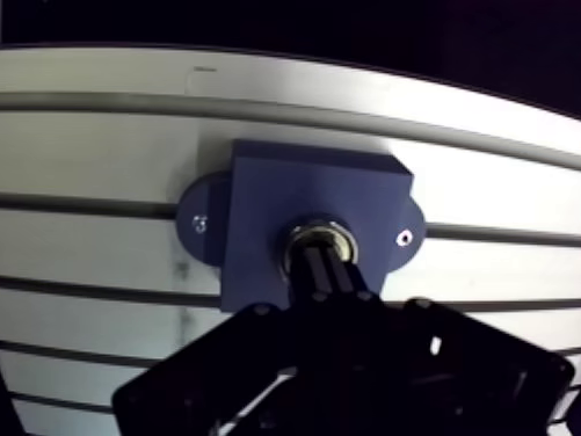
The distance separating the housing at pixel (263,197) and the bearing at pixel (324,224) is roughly 2.6 centimeters.
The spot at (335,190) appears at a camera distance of 17.9 centimeters.
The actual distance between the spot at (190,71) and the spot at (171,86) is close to 1.0 centimeters.
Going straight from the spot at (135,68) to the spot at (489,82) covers 16.5 centimeters.
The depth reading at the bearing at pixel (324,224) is 17.9 centimeters.
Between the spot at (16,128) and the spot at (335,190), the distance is 14.4 centimeters.
